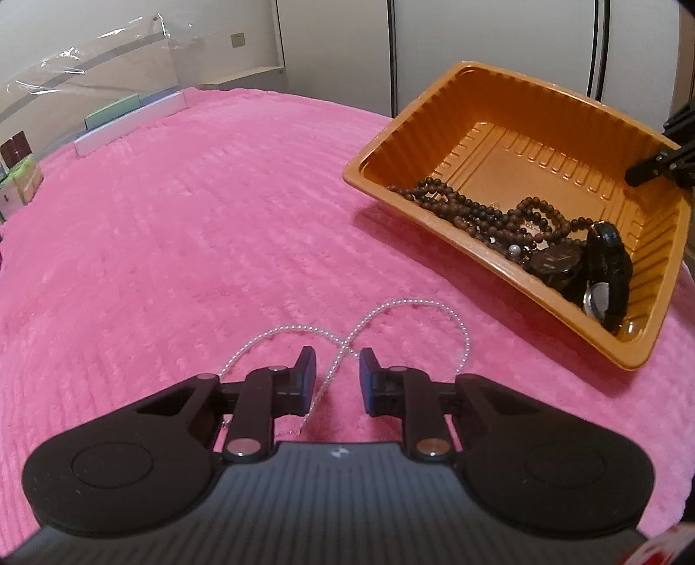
Query: Between the point at column 588, row 155 and the point at column 314, row 413, which is further from where the shot was taken?
Result: point at column 588, row 155
Query: Between the point at column 177, row 304 and the point at column 428, row 34, which is further from where the shot was taken?
Result: point at column 428, row 34
Query: Between the point at column 196, row 274 and the point at column 182, row 18, which is further from where the shot was taken?
Result: point at column 182, row 18
Query: The point at column 131, row 317 — depth, in centimeters? Leave out the unit.
Result: 22.4
